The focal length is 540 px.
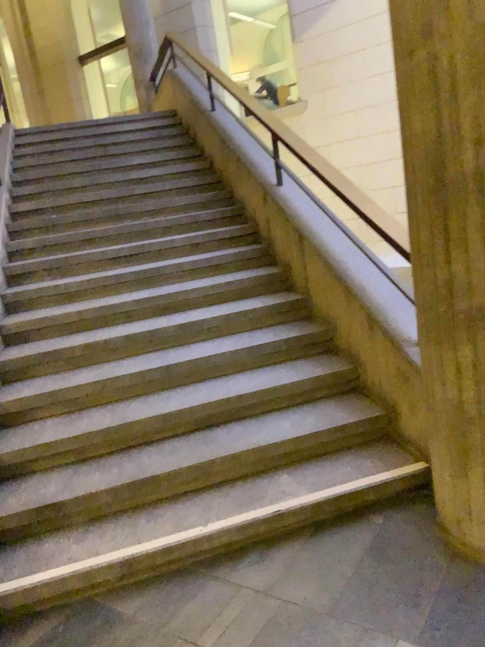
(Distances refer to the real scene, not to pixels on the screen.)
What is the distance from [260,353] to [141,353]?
72 cm

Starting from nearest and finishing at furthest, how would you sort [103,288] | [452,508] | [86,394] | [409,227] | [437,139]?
[437,139] < [409,227] < [452,508] < [86,394] < [103,288]

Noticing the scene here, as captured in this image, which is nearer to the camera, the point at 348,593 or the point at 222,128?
the point at 348,593

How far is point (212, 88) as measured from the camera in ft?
15.8

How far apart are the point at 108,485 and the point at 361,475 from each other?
3.77 ft

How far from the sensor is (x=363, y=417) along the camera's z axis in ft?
9.05

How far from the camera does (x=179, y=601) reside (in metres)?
2.05

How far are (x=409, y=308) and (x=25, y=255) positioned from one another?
118 inches

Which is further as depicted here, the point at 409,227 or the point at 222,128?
the point at 222,128

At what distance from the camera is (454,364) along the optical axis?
1.87 metres

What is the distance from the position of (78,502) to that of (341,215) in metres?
1.99

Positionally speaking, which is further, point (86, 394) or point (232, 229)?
point (232, 229)

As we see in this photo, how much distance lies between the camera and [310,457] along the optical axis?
8.72 ft

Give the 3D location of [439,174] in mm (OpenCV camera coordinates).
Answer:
(648, -464, 1750)

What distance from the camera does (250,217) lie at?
4.38 metres

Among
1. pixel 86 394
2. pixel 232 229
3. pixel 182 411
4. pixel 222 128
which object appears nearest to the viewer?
pixel 182 411

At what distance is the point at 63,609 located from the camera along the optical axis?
211 centimetres

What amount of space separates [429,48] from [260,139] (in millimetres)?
2525

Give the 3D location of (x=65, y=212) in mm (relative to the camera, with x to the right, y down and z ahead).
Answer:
(-1544, -914, 4707)

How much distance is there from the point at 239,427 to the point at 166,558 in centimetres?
79

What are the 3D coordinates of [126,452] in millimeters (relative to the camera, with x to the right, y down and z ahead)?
(-585, 692, 2725)

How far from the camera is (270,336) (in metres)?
3.35

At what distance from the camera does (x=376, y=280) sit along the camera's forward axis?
295 cm
